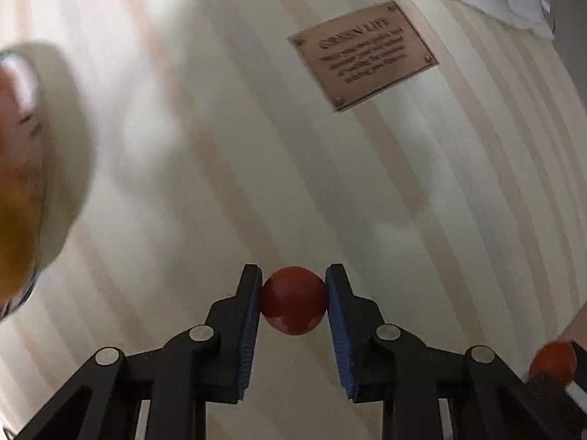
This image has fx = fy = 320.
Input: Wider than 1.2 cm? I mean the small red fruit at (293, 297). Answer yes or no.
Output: Yes
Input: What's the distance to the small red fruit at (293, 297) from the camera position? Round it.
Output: 10 cm or so.
